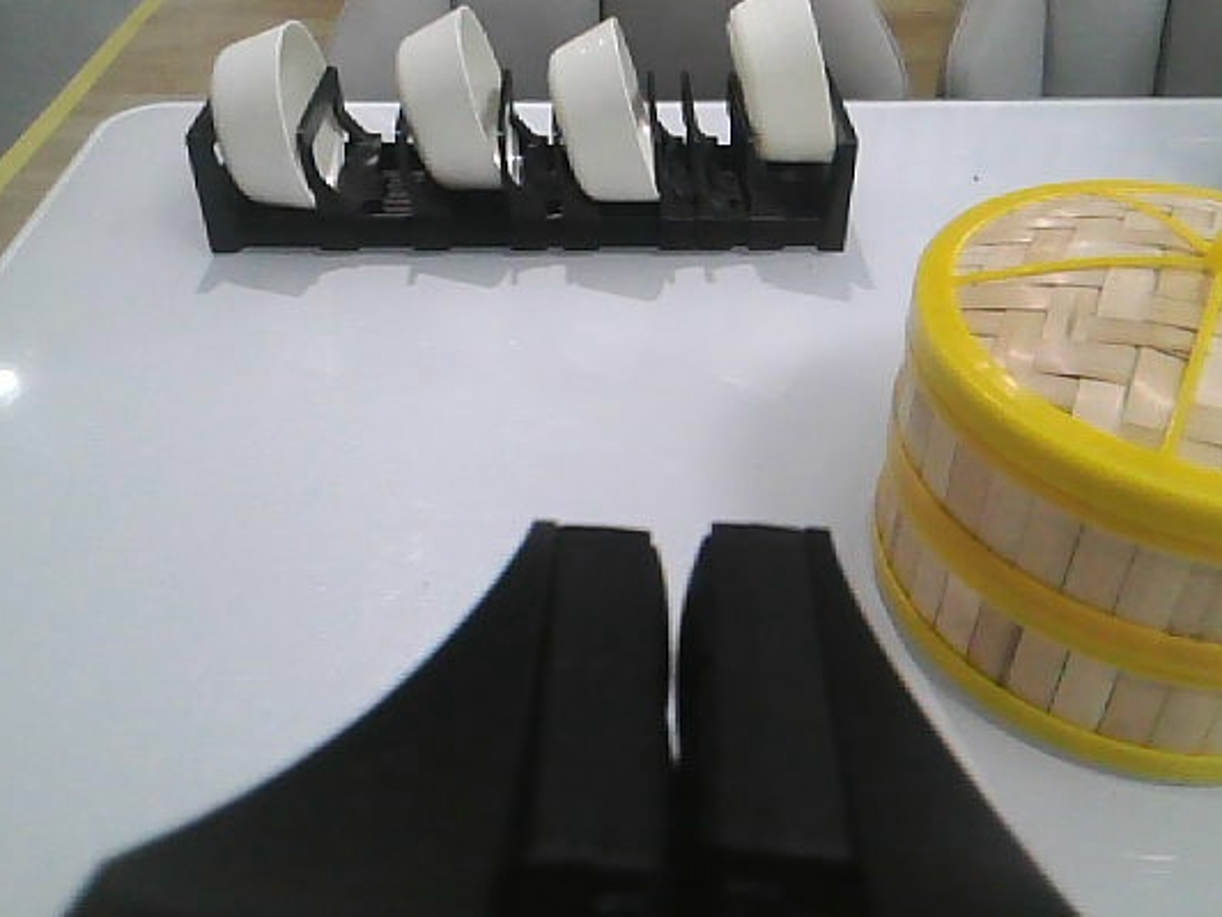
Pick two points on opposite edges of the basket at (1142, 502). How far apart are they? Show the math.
Real size ≈ 24.5 cm
Opposite edges: (1142, 182), (1142, 773)
Apparent size = 773 - 182 = 591 px
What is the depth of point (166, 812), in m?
0.410
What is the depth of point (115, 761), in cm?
42.5
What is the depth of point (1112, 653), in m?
0.403
